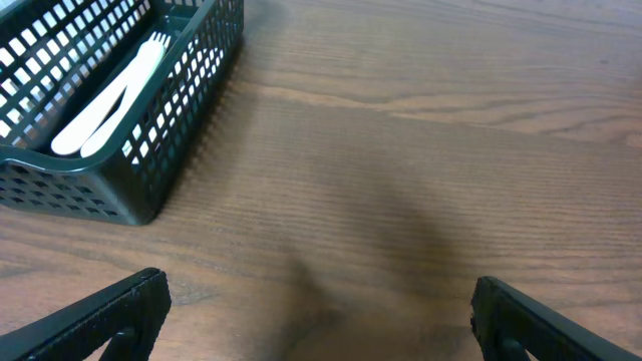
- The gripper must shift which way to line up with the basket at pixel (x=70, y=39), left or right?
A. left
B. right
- A.
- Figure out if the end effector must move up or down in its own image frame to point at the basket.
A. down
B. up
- B.
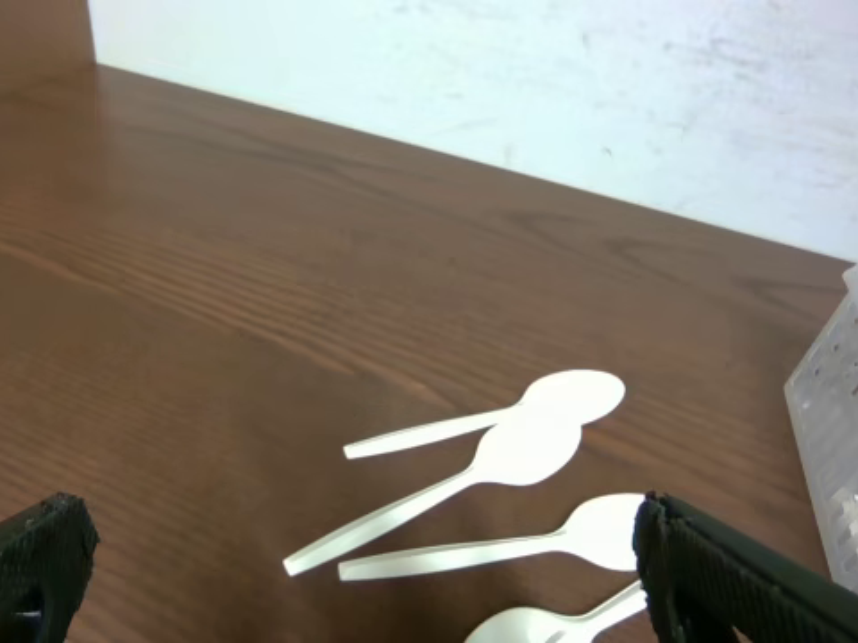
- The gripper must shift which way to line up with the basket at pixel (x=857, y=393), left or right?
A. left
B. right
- B.
